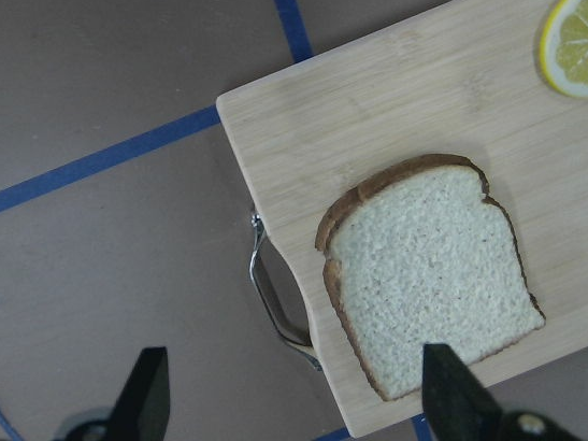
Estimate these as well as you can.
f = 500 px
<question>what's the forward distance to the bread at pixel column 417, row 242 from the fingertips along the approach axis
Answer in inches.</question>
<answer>4.3 in</answer>
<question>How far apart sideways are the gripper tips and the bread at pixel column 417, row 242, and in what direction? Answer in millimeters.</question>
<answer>74 mm right</answer>
